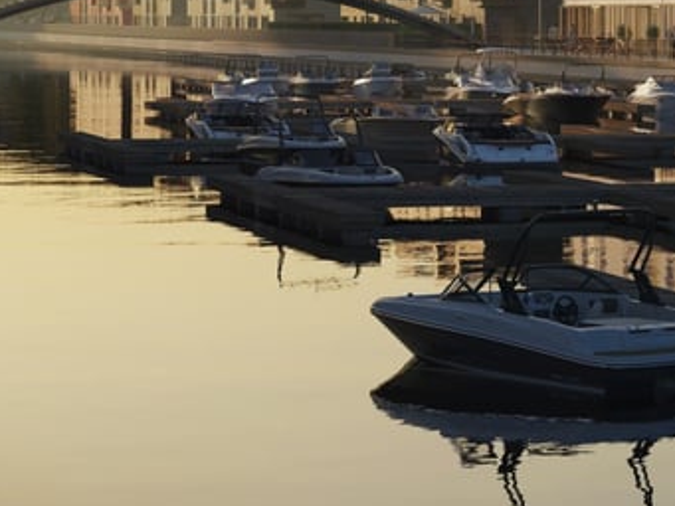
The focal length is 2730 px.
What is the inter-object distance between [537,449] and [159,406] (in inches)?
215

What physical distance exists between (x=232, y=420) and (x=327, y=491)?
16.0ft

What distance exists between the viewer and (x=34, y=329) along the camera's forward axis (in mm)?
41380

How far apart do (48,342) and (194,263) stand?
13.0 metres

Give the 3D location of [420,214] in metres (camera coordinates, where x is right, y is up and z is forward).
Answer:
(1.98, 0.92, 65.19)

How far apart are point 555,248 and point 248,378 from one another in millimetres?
21572

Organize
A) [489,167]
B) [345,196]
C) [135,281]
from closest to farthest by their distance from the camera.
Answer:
[135,281]
[345,196]
[489,167]

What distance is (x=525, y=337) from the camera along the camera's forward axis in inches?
1313

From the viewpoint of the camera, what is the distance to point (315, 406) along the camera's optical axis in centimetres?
3360

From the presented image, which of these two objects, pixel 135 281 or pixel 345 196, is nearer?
pixel 135 281

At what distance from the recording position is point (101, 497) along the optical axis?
27.4 metres

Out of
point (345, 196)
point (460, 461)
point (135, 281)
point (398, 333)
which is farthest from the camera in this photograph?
point (345, 196)

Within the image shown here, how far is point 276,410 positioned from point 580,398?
3716 millimetres

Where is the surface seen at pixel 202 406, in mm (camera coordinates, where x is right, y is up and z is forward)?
(-1661, -1893, 33673)

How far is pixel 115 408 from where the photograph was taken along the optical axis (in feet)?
109

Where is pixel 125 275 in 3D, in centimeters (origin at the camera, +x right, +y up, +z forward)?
(-388, -42, 5003)

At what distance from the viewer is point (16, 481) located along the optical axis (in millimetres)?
28181

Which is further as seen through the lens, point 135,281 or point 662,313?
point 135,281

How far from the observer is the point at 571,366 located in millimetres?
32761

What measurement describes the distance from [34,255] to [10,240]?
3957 mm

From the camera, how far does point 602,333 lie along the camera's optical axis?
3280 centimetres

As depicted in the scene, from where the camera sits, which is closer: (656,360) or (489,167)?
(656,360)

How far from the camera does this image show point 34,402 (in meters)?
33.6
